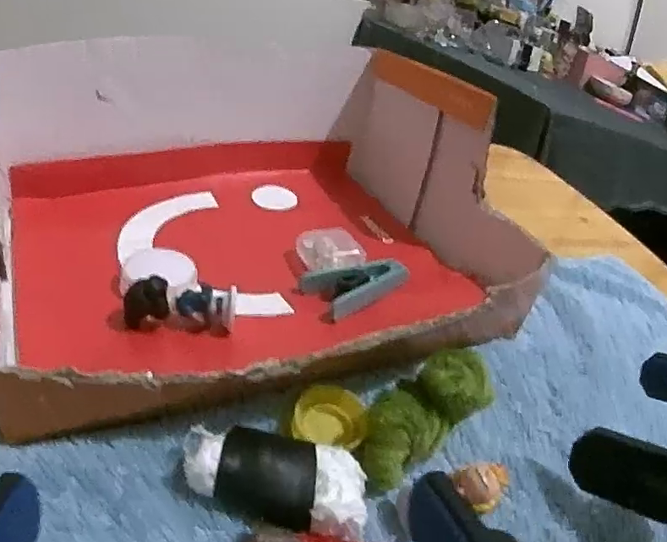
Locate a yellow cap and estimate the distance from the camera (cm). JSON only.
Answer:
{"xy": [325, 416], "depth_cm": 20.4}

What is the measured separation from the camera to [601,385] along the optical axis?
0.920ft

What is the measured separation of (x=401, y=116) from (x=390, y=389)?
0.22 metres

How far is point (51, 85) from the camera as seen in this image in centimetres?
27.8

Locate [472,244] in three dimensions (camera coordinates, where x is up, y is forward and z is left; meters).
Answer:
(0.018, 0.324, -0.089)

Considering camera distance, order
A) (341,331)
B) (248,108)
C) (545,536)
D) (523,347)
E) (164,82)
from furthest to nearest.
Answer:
(248,108) > (164,82) > (523,347) > (341,331) > (545,536)

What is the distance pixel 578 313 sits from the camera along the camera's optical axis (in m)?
0.34

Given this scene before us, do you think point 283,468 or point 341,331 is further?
point 341,331

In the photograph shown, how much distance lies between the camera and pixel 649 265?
47.7 cm

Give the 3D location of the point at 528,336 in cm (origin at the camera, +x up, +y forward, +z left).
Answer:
(-3.6, 30.2, -12.1)

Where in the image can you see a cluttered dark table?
(598,113)

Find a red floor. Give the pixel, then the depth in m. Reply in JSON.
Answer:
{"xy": [434, 296], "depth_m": 0.294}

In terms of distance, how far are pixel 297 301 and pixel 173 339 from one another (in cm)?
7.2

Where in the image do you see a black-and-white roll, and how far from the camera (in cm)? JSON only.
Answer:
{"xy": [276, 471], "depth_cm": 16.7}

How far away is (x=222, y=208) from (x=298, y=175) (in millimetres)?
82

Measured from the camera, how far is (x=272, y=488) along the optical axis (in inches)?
6.44

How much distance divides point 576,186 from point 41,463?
1011 millimetres

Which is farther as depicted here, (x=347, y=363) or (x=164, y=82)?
(x=164, y=82)

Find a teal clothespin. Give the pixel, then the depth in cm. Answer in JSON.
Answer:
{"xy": [352, 283], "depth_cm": 27.4}

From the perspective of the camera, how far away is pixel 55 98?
28.4cm

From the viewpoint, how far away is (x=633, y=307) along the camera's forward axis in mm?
374

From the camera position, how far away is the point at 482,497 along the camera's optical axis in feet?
0.60
